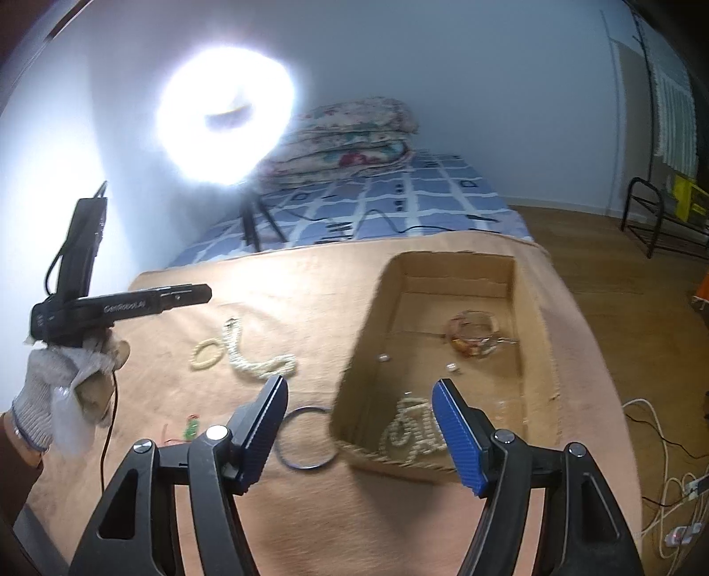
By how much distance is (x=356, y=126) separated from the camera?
2.712 feet

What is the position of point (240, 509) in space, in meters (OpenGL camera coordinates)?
(-0.107, -0.186, -0.184)

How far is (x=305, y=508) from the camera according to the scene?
0.604 feet

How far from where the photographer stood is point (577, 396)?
20.8 cm

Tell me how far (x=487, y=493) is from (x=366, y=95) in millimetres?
1578

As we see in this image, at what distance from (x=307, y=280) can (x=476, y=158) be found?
4.477 ft

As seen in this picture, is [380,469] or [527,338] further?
[527,338]

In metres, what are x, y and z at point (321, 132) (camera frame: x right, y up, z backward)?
(-0.132, 0.665, -0.869)

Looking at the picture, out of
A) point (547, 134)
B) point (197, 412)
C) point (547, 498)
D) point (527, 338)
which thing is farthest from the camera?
point (547, 134)

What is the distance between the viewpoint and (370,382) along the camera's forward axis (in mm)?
264

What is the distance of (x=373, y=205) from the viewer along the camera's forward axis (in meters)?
0.72

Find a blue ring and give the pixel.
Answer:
(306, 445)

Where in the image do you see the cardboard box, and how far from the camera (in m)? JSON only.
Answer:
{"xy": [539, 337], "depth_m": 0.214}

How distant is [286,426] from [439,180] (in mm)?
890

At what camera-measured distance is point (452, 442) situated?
0.09 metres

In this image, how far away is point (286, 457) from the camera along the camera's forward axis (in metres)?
0.23

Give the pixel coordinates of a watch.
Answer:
(472, 339)

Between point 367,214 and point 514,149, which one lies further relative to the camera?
point 514,149

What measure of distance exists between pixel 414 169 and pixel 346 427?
1.05m

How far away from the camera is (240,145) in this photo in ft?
1.46
